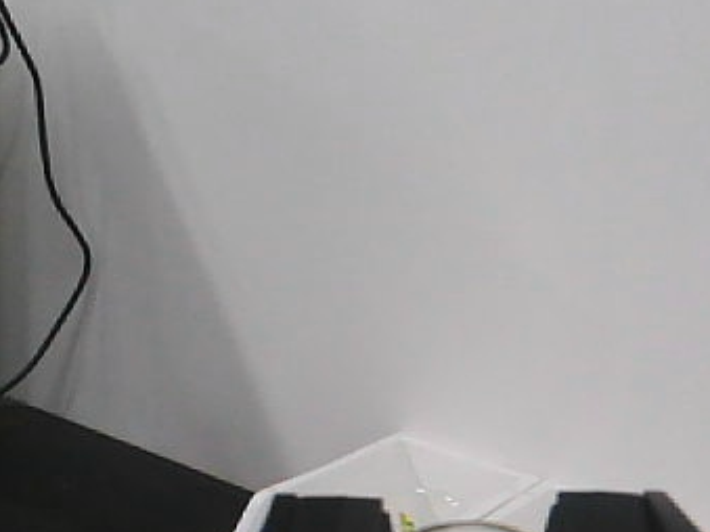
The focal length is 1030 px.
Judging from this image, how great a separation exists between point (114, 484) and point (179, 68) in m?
0.432

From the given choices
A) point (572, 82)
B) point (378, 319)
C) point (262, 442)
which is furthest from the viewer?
point (262, 442)

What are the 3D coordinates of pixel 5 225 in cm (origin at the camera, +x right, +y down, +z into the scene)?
(-41.5, -4.8, 130.5)

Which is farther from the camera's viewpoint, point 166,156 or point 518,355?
point 166,156

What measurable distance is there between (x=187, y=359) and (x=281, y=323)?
14.8 centimetres

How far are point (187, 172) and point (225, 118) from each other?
0.264ft

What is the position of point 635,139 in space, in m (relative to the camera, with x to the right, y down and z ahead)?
(0.212, -0.097, 0.774)

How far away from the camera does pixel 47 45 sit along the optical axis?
1.208 metres

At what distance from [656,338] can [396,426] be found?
28.1 centimetres

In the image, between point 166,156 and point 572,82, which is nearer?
point 572,82

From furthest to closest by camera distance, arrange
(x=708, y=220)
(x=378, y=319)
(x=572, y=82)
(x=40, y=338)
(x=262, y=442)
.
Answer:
(x=40, y=338) → (x=262, y=442) → (x=378, y=319) → (x=572, y=82) → (x=708, y=220)

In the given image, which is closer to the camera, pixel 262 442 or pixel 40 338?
pixel 262 442

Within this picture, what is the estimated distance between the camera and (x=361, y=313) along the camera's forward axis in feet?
3.190

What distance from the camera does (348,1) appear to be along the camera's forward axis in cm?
93.5

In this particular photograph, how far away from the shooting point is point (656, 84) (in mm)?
759

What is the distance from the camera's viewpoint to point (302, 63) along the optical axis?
97.7 cm

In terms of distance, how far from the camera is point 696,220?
75.1cm

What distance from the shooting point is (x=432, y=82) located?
0.888 meters

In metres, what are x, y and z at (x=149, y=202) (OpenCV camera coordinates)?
(-0.216, -0.068, 1.138)

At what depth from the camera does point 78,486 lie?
3.589 ft

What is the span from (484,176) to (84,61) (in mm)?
524

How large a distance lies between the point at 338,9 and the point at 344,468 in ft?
1.331

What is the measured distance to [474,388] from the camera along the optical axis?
0.900 m
